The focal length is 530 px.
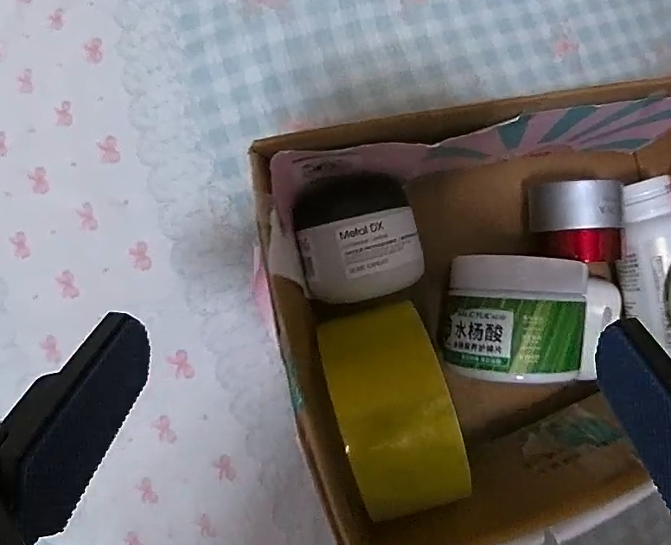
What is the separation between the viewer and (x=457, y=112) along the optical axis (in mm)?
187

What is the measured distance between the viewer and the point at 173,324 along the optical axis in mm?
272

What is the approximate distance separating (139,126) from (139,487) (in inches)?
7.87

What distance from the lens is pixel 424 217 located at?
0.915 ft

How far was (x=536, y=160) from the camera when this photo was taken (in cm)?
28.2

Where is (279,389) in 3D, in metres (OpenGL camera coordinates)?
(-0.030, -0.063, -0.277)

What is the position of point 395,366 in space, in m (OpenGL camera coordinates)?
(0.022, -0.035, -0.197)

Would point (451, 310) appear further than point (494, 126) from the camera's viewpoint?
Yes

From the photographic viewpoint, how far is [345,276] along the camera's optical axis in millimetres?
229

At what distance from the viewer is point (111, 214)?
267mm

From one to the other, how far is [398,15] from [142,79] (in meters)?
0.15

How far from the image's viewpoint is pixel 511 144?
9.37 inches

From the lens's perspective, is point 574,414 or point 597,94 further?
point 574,414

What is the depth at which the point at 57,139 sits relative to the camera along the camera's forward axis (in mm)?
263

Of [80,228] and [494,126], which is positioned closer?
[494,126]

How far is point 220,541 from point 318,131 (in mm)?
233

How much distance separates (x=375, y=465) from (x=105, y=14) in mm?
273

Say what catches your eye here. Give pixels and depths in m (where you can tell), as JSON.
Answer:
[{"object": "white bottle", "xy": [652, 235], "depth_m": 0.255}, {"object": "cardboard box", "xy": [548, 535]}, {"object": "silver-red jar", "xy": [575, 216], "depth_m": 0.248}, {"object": "grey Metal DX jar", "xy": [358, 238], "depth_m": 0.228}, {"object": "yellow tape roll", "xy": [393, 412], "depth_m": 0.192}, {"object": "green-label jar", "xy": [516, 331], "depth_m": 0.227}]
